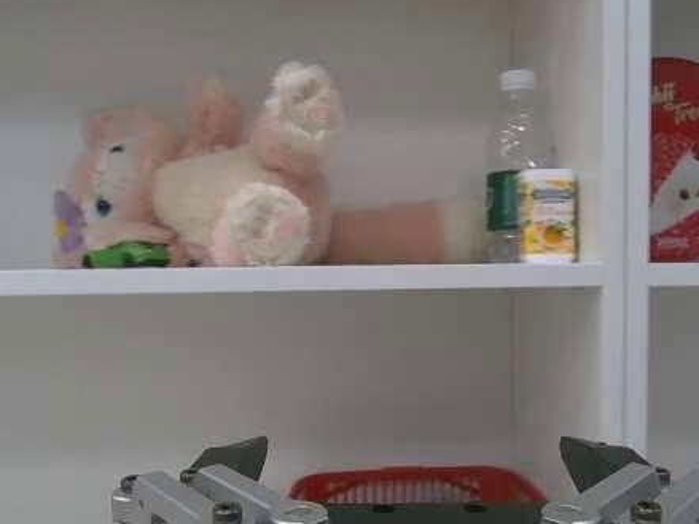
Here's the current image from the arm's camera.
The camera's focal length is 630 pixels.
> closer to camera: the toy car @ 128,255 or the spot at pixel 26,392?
the toy car @ 128,255
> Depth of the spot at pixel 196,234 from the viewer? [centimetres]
about 58.0 centimetres
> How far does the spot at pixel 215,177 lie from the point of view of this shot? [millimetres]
about 578 millimetres
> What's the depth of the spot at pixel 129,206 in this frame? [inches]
about 23.6 inches
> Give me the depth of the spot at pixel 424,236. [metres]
about 0.645 metres
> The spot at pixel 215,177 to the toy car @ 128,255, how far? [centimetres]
about 10.8 centimetres
